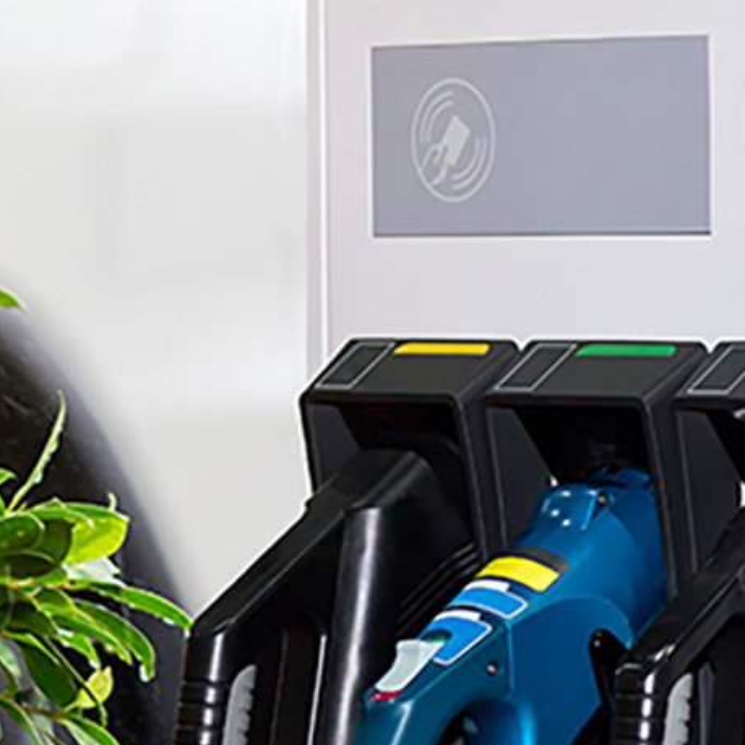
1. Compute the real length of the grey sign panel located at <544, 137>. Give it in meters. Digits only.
0.21
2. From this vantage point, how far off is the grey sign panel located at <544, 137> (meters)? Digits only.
1.71
